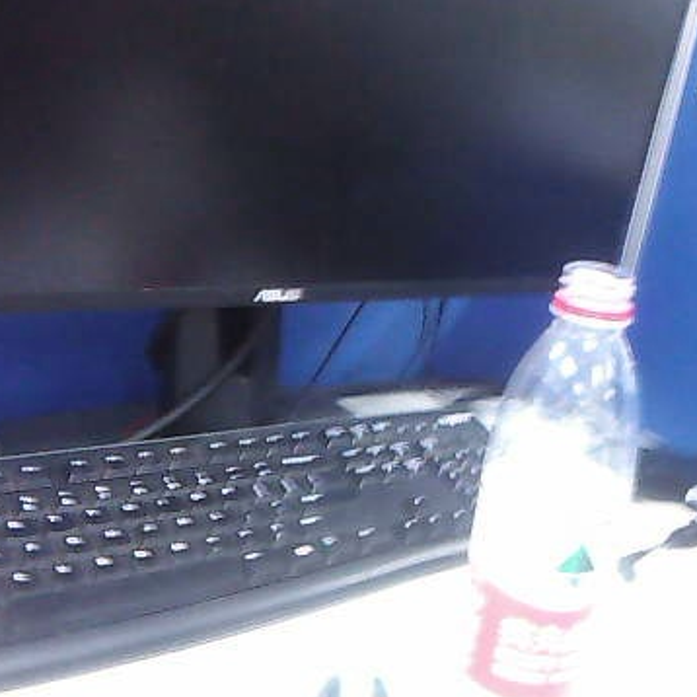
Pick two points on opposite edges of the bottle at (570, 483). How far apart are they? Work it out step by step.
Real size: about 6.2 cm
Opposite edges: (483, 467), (630, 494)
Size in the image = sqrt((630 - 483)^2 + (494 - 467)^2) = 149 px
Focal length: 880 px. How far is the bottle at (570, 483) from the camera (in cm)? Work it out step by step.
Depth = focal length * real size / size in the image = 880 * 6.2 / 149 = 36.6 cm
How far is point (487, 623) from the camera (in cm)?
38.3
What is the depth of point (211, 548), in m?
0.474
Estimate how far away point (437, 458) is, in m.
0.614
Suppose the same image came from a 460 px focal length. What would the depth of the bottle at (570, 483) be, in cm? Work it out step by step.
Depth = focal length * real size / size in the image = 460 * 6.2 / 149 = 19.1 cm
